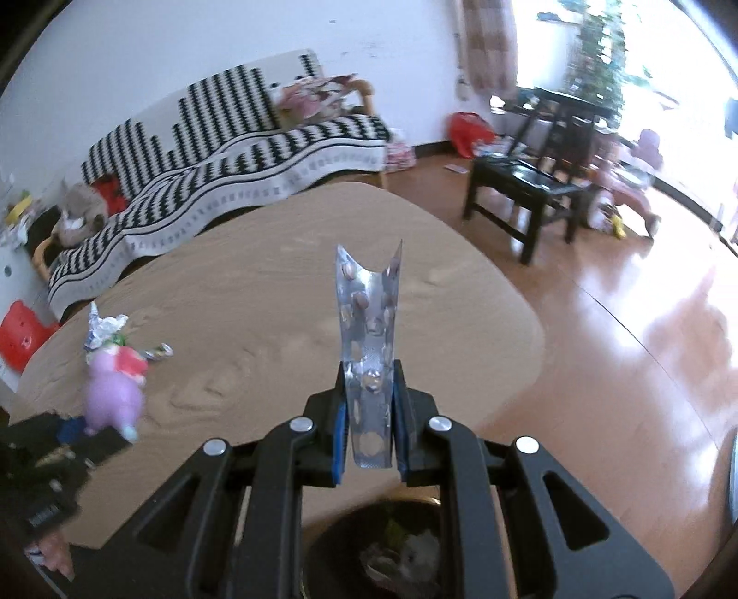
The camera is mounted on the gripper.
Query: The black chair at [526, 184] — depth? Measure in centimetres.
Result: Somewhere near 85.7 cm.
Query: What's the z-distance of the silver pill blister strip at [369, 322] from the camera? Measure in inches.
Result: It's 4.5 in away.
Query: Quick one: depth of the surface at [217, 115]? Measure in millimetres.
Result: 1032 mm.
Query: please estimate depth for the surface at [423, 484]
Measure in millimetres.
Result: I'd estimate 67 mm.
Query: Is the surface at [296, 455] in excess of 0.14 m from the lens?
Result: No.
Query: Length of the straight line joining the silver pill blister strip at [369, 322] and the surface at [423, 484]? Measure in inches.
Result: I'd say 2.6 in.
